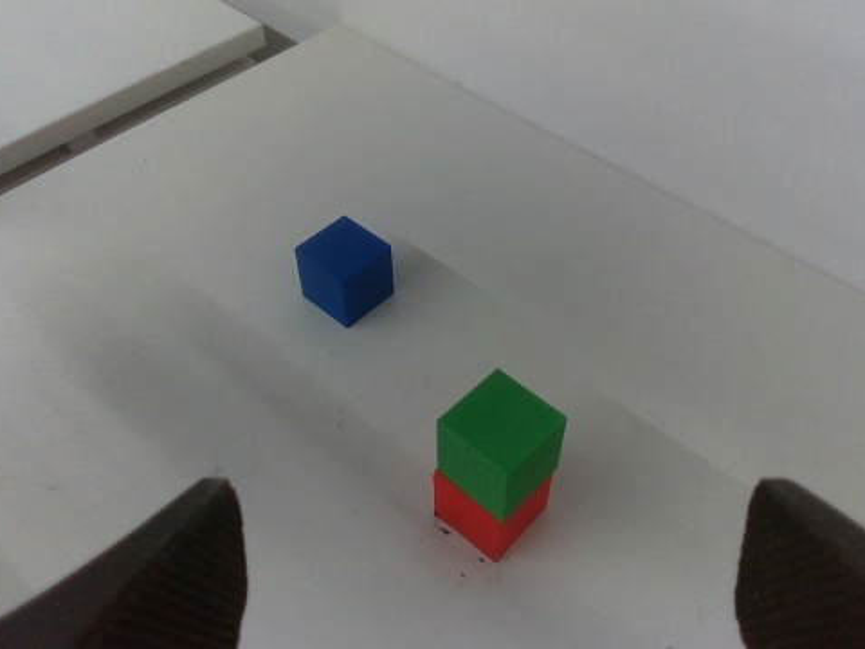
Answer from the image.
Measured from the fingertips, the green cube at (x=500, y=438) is 30.4 cm away.
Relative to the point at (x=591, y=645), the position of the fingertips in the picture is higher.
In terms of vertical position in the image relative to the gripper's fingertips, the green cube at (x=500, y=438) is further up.
